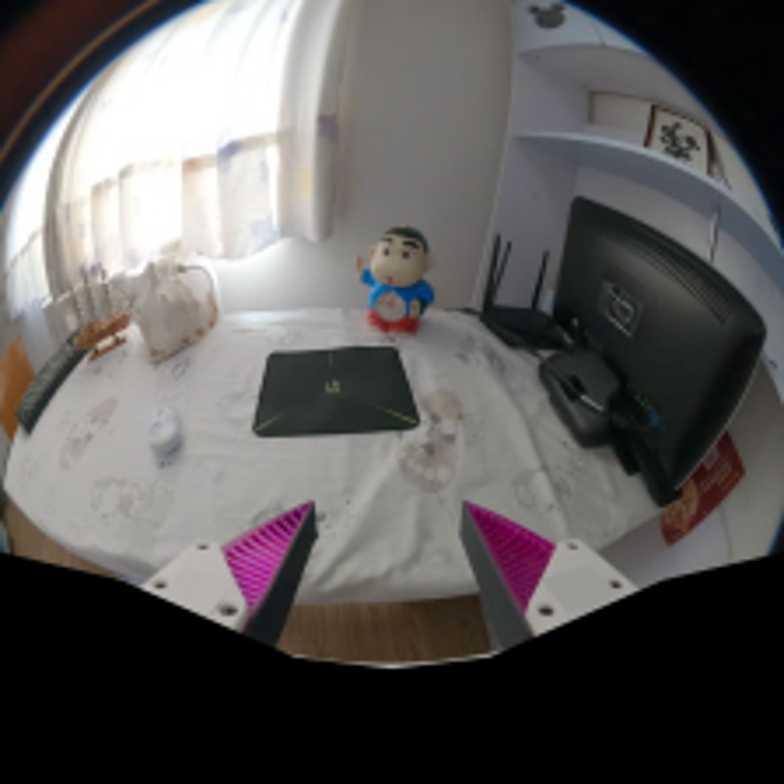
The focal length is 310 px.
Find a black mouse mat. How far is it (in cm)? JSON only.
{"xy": [341, 390], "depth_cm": 50.0}
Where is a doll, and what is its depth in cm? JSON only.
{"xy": [400, 278], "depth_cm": 53.9}
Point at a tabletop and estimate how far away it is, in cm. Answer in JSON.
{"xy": [211, 491], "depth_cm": 33.1}
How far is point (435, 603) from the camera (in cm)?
90.5
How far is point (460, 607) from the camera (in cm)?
89.5
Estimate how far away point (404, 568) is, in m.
0.300
